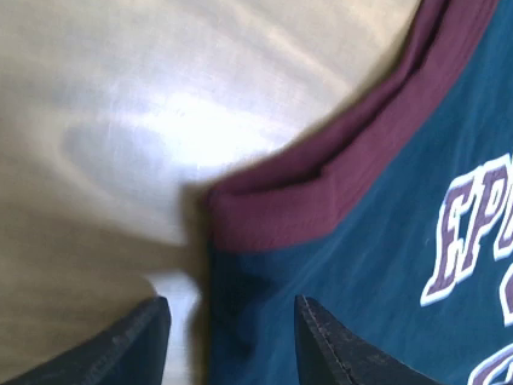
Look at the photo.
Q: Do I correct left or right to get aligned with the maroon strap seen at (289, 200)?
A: Right!
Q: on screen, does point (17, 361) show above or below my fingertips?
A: Point (17, 361) appears below the fingertips in the camera image.
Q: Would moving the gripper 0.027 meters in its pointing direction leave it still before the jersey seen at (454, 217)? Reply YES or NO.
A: YES.
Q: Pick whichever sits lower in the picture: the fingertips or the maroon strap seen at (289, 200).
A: In the picture, the fingertips appear lower than the maroon strap seen at (289, 200).
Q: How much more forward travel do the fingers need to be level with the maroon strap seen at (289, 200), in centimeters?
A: 2.8 centimeters from the fingertips.
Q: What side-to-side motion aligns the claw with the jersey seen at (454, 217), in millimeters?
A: 92 millimeters right, roughly.
